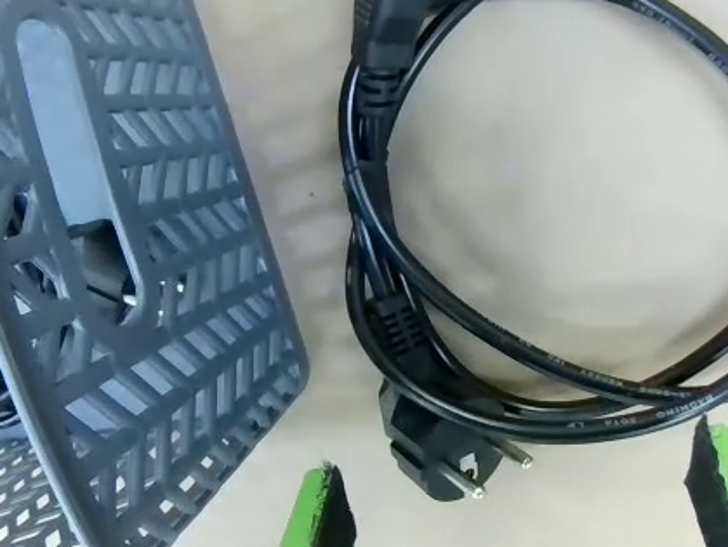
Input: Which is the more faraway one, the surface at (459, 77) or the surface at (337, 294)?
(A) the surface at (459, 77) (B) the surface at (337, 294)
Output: B
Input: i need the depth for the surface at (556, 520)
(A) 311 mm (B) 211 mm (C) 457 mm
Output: B
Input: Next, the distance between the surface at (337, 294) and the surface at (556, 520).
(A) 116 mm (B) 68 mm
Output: A
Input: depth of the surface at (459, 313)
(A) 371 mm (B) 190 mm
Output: B
